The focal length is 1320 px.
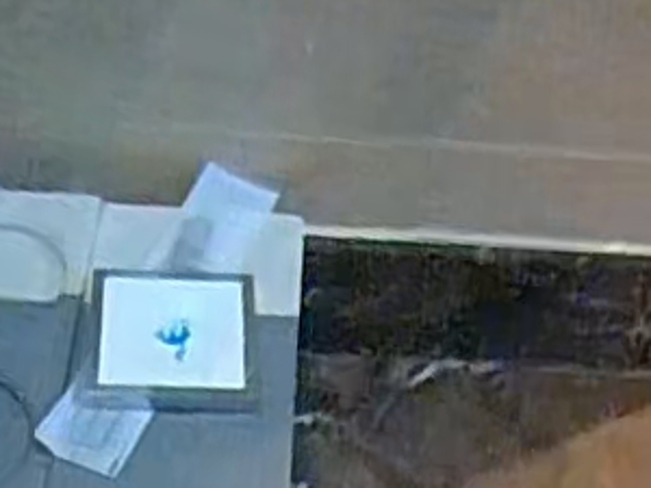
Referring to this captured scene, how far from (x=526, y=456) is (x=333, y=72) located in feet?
0.951

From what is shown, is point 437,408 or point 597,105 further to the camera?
point 437,408

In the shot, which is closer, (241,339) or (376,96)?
(241,339)

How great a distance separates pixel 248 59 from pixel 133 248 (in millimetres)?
138

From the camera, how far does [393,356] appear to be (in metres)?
0.905

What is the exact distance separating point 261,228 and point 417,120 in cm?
11.8

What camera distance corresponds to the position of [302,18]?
77.2 centimetres

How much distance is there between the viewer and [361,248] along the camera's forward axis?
84.5 cm

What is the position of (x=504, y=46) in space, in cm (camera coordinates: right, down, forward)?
(10.4, -11.4, 78.0)

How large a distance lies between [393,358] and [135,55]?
0.898ft

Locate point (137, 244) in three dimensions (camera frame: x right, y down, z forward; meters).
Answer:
(-0.107, 0.000, 0.748)

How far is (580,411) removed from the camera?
942mm

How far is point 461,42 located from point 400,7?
0.044 meters

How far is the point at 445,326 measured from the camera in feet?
2.925

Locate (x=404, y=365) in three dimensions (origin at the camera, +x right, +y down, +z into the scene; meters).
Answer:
(0.055, 0.084, 0.909)

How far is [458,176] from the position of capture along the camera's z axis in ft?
2.752

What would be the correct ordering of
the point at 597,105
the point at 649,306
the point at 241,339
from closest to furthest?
the point at 241,339, the point at 597,105, the point at 649,306

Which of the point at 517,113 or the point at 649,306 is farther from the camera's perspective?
the point at 649,306

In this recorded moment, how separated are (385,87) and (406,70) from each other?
0.77 inches

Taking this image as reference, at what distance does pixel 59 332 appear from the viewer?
0.700 meters

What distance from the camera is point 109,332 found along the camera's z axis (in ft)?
2.286

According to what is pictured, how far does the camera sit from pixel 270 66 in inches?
31.42

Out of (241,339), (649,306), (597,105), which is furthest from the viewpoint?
(649,306)
